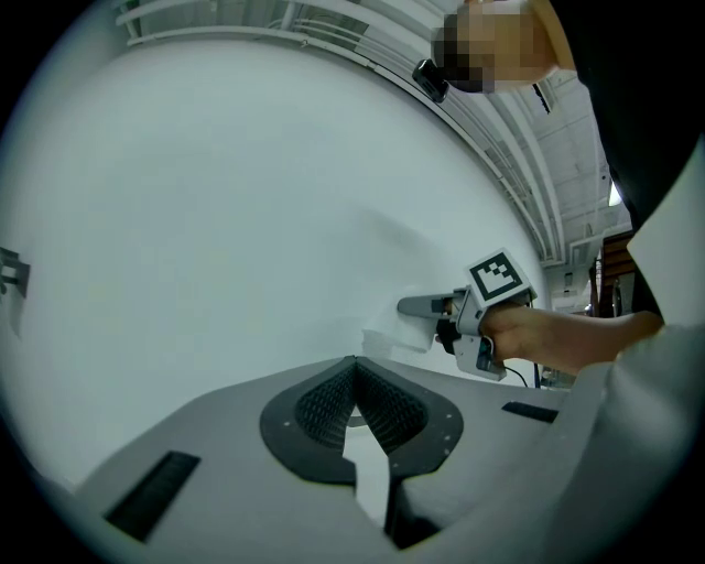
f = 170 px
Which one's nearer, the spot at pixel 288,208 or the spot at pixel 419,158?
The spot at pixel 288,208
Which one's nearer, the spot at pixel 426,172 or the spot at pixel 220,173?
The spot at pixel 220,173
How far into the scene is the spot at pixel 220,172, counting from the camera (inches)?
9.8 inches
